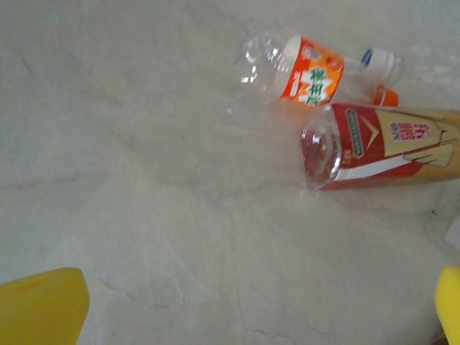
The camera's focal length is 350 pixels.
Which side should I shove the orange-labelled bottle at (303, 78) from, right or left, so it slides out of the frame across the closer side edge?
Left

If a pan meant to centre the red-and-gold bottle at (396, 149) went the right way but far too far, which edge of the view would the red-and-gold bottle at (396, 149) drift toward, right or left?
Left

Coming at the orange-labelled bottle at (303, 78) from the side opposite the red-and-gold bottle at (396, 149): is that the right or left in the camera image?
Left

